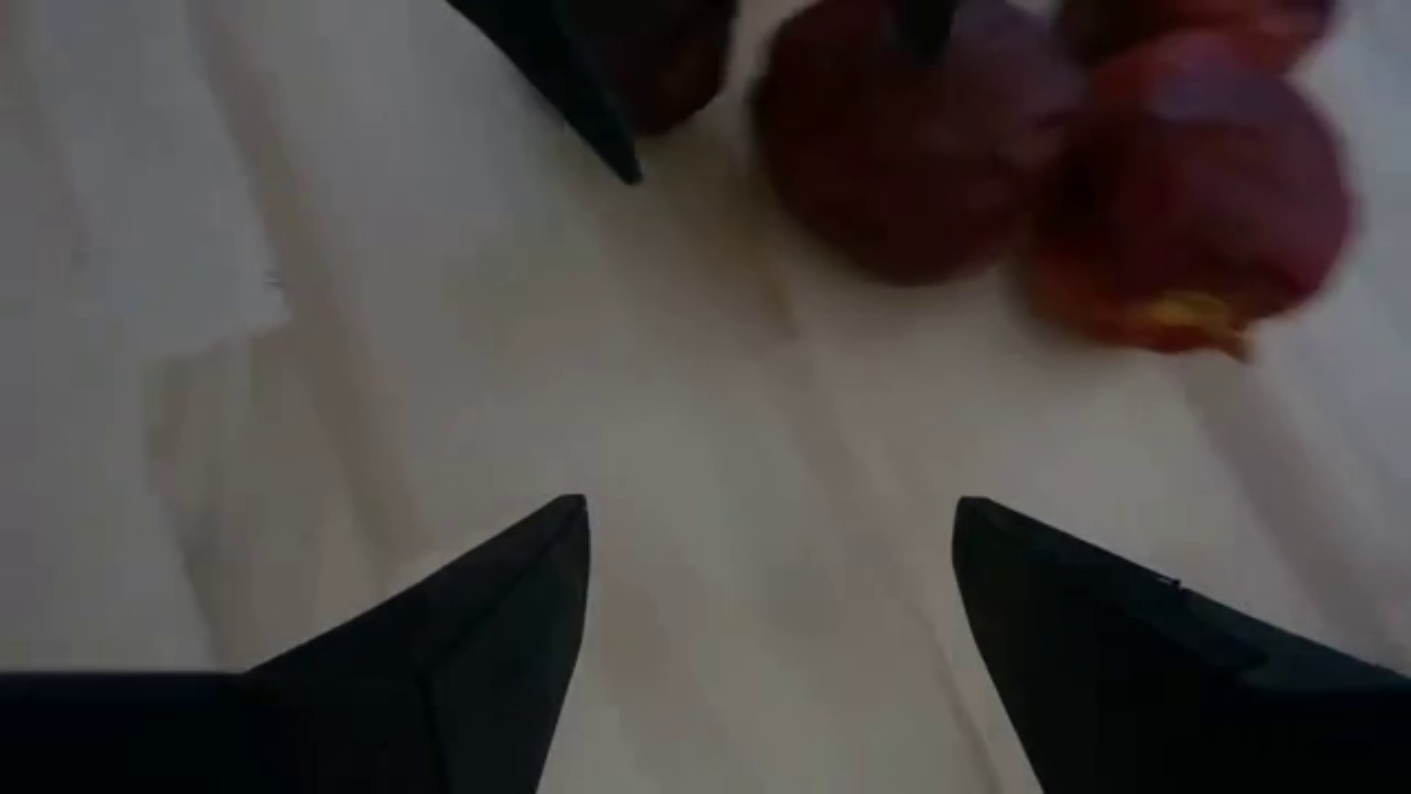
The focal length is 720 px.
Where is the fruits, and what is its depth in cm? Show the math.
Position in the image: (913, 144)
Edges: (769, 53), (1036, 186)
Span in the image = √((1036 − 769)² + (186 − 53)²) = 298 px
Real span ≈ 7.3 cm
Distance = focal length × real span ÷ span in the image = 720 × 7.3 ÷ 298 = 17.6 cm
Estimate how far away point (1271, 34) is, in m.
0.200
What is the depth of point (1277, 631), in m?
0.066
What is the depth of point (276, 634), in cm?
18.6
